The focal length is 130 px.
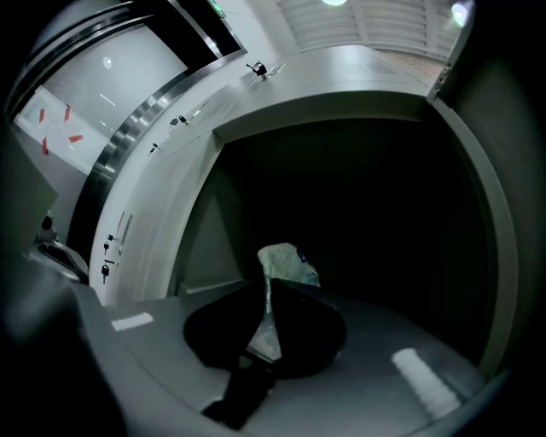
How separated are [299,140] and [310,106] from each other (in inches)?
1.68

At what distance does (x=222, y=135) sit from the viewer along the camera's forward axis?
155 mm

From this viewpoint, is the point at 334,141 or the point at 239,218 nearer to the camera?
the point at 334,141

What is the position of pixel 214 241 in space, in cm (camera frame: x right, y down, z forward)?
(-9.8, 4.2, 20.4)

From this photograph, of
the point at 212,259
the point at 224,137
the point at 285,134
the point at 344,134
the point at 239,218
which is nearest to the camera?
the point at 344,134

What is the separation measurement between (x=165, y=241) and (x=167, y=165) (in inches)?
6.89

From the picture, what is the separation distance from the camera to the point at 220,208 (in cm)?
21.3

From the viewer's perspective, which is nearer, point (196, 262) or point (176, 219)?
point (176, 219)

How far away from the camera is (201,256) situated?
0.179m

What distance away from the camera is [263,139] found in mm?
149

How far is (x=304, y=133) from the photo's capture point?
127 mm

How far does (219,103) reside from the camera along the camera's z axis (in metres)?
0.225

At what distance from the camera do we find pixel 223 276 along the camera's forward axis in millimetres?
217

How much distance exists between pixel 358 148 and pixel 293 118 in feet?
0.271

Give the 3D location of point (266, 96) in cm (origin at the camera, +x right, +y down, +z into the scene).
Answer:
(-0.8, -15.4, 12.9)

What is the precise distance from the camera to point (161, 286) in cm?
10.4

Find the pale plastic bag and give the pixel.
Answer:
[287, 263]

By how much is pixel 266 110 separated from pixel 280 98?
0.82 inches
